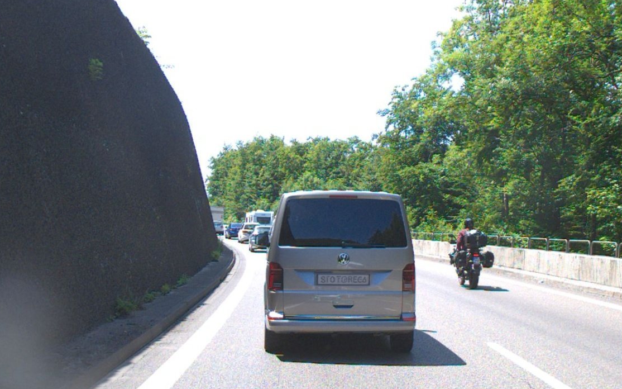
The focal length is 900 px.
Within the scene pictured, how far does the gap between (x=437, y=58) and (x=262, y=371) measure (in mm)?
46878

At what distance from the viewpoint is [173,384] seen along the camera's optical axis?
8840 mm

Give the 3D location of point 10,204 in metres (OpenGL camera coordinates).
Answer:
(-3.27, -0.10, -9.99)

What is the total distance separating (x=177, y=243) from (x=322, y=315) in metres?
12.7

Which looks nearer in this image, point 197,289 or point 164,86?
point 197,289

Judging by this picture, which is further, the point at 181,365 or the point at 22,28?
the point at 22,28

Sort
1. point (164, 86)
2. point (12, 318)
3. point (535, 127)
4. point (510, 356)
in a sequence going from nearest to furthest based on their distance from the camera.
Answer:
point (12, 318) < point (510, 356) < point (164, 86) < point (535, 127)

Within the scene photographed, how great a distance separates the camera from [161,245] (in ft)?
64.0

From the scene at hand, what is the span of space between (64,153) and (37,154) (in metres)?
1.23

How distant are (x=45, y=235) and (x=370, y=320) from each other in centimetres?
401

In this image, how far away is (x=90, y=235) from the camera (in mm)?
13222

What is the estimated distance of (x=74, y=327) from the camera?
1103cm

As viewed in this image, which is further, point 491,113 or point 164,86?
point 491,113

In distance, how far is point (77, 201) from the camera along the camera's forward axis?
42.4ft

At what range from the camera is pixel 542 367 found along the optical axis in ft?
33.5

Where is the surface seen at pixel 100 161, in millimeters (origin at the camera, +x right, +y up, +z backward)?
(-3500, 523, -15222)

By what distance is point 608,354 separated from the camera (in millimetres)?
11327

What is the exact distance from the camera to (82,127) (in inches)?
577

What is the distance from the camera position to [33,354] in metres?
9.40

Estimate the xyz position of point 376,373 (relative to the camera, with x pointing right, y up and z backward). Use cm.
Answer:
(70, -182, -956)

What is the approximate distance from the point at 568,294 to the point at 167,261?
31.6 ft

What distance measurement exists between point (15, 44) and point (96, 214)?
3.01m

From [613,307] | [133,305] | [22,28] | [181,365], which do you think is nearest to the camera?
[181,365]
